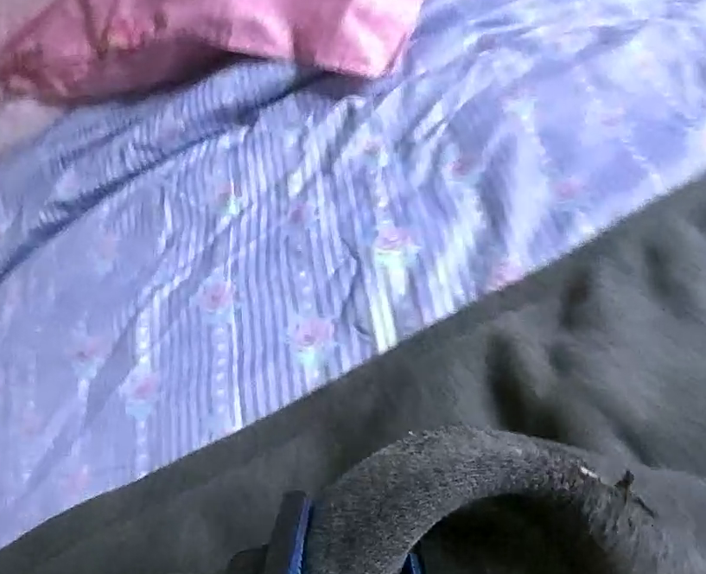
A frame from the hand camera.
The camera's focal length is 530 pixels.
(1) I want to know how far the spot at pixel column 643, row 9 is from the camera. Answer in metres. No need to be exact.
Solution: 0.34 m.
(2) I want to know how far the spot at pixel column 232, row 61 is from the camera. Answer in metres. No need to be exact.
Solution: 0.40 m.
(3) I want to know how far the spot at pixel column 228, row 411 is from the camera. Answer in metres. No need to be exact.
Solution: 0.26 m.
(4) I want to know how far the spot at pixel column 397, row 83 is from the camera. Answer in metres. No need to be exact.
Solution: 0.36 m.
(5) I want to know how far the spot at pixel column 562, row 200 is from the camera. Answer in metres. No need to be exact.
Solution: 0.27 m.
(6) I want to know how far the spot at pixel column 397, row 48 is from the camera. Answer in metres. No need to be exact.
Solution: 0.37 m.
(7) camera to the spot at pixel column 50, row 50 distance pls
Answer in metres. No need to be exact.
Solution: 0.46 m.
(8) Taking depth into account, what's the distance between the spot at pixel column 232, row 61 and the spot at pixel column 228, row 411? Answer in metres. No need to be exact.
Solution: 0.29 m.
